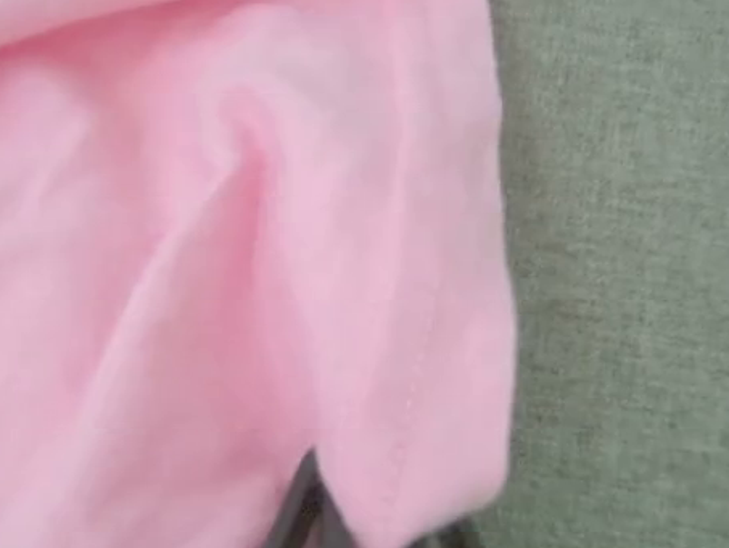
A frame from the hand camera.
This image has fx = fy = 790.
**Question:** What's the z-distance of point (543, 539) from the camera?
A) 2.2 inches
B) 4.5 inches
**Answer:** B

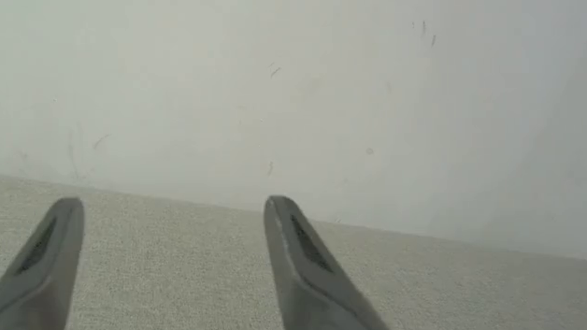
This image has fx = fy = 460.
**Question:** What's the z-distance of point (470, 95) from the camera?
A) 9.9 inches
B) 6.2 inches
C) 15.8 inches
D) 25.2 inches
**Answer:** D

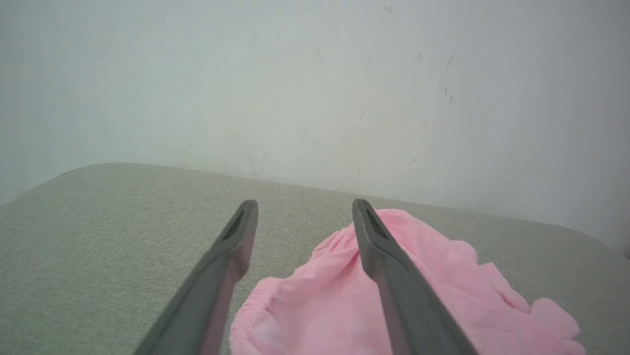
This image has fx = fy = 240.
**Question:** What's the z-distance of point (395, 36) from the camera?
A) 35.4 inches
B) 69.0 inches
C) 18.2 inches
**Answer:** C

